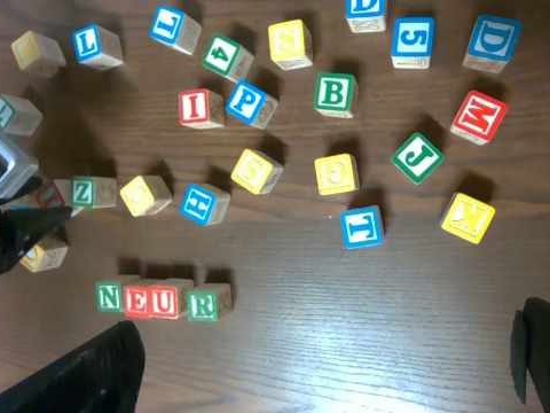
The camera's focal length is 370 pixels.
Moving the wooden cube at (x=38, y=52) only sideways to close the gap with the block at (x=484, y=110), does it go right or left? right
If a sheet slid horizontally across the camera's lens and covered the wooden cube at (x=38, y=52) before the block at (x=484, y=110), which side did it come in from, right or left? left
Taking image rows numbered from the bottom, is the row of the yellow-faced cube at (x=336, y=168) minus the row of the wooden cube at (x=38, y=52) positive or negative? negative
